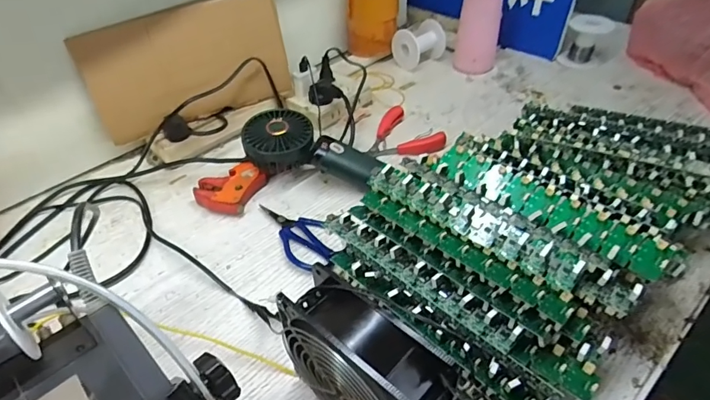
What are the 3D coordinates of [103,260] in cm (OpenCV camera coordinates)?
(-28.6, 6.9, 49.1)

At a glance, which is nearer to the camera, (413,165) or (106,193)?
(413,165)

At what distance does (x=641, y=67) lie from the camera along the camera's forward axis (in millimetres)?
746

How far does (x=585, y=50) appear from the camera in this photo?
2.467ft

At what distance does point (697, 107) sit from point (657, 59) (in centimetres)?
10.0

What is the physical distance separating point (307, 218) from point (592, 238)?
0.924 ft

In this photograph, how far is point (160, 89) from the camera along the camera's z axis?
0.59 metres

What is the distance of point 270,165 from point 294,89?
181 millimetres

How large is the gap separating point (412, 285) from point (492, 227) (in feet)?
0.27

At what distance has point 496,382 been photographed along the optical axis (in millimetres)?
342

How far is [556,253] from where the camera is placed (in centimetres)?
37.2

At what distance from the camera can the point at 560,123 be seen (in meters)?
0.55

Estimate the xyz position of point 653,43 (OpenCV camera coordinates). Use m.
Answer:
(0.441, -0.232, 0.724)

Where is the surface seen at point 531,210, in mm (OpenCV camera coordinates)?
(152, 10, 409)

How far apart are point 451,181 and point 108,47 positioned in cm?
43.6

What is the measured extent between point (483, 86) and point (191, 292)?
1.730 ft

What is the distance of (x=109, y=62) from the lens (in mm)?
542

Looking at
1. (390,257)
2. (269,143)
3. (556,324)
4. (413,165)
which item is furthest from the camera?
(269,143)

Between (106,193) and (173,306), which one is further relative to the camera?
(106,193)

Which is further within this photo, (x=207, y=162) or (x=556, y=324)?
(x=207, y=162)

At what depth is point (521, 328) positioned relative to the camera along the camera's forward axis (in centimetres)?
34.3

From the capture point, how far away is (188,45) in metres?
0.58

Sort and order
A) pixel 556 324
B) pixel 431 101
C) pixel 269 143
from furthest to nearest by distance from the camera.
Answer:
pixel 431 101 > pixel 269 143 > pixel 556 324
